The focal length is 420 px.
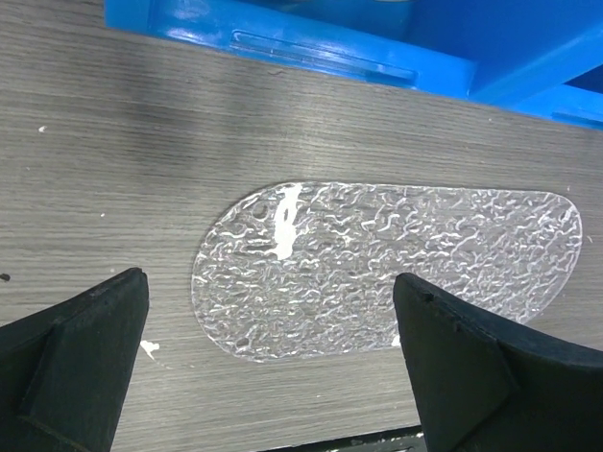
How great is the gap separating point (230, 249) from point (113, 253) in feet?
0.196

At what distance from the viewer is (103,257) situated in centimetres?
20.1

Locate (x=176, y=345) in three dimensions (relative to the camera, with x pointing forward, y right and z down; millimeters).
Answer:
(236, -73, 70)

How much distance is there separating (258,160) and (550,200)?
0.218 meters

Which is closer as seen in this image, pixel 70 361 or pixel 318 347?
pixel 70 361

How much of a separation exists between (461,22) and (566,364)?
0.527 ft

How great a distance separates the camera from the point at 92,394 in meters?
0.101

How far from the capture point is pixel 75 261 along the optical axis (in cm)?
19.6

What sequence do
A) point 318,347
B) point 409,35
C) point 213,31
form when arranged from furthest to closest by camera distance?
point 318,347
point 409,35
point 213,31

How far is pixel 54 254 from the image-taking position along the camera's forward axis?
0.191 metres

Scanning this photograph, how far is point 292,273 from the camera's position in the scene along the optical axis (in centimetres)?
24.5

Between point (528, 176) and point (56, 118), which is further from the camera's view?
point (528, 176)

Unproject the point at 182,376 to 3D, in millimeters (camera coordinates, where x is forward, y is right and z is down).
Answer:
(246, -72, 91)

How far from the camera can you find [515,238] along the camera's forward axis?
305mm

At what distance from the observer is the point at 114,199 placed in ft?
0.630

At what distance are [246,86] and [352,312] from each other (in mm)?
158

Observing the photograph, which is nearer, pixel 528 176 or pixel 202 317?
pixel 202 317

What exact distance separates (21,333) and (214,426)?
219 millimetres

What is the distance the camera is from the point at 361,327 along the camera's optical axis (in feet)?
0.933

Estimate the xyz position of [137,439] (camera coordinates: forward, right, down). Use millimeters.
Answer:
(252, -103, 134)

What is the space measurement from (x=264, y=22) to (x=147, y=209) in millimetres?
109

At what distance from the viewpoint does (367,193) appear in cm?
24.3

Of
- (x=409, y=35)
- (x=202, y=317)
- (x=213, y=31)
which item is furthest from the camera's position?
(x=202, y=317)
